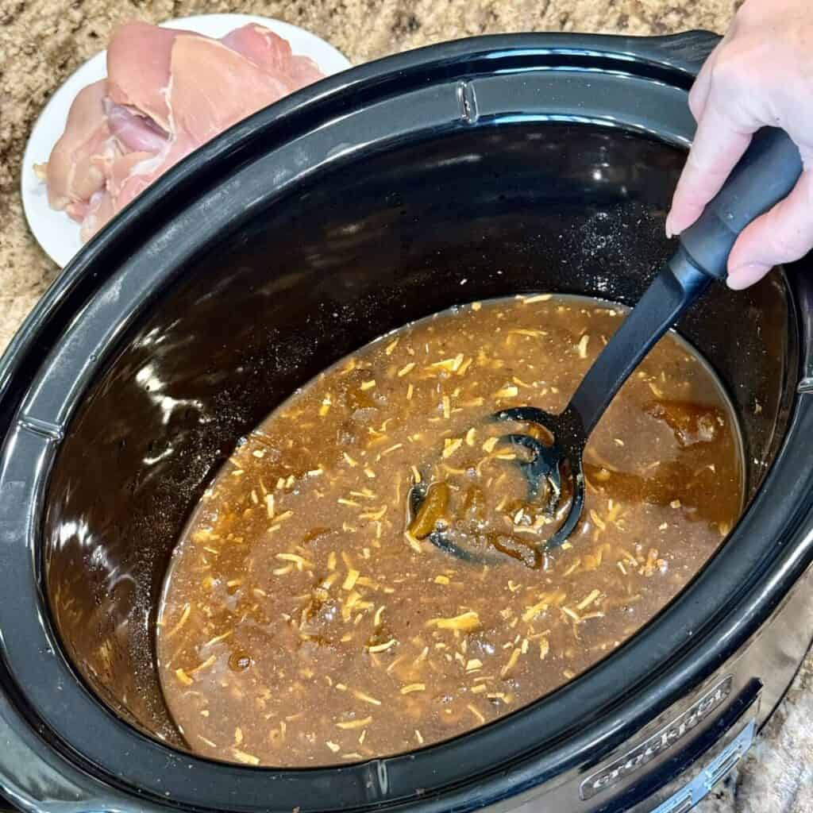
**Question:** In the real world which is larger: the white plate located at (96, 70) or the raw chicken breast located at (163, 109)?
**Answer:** the white plate

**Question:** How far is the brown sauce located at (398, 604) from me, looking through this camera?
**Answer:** 28.4 in

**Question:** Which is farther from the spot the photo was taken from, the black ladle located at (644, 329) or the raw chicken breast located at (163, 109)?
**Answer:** the raw chicken breast

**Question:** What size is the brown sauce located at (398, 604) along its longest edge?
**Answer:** 11.6 in

